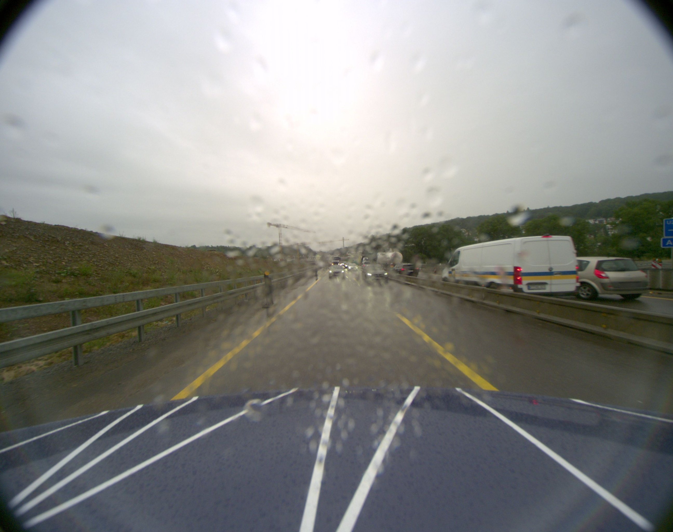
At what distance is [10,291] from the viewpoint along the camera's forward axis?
7507 millimetres

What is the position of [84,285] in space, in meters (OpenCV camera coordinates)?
(-10.65, 0.71, 9.94)

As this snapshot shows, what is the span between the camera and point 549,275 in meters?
6.55

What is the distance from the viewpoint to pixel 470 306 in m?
8.91

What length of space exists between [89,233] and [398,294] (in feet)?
62.9

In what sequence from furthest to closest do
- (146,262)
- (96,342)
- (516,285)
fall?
(146,262)
(516,285)
(96,342)

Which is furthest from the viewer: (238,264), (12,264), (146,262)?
(238,264)

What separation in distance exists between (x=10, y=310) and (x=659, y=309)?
1930 cm

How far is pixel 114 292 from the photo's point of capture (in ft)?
34.3

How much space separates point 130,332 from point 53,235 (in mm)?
12793

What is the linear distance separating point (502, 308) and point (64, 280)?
53.6 ft

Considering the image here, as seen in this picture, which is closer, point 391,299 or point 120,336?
point 120,336

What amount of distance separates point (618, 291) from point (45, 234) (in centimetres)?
2402

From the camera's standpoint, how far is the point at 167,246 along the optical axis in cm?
2017

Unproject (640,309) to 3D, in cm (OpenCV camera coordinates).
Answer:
(947, 127, 740)

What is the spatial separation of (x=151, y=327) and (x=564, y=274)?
10.6 m

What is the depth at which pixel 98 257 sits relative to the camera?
12452 mm

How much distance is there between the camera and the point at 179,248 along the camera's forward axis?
2204cm

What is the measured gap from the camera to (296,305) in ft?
34.2

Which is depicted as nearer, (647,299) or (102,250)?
(647,299)

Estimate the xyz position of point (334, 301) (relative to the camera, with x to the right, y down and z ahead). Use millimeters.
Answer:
(-139, 1521, 10855)

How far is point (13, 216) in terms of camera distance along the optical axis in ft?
35.4

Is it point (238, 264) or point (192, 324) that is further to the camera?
point (238, 264)
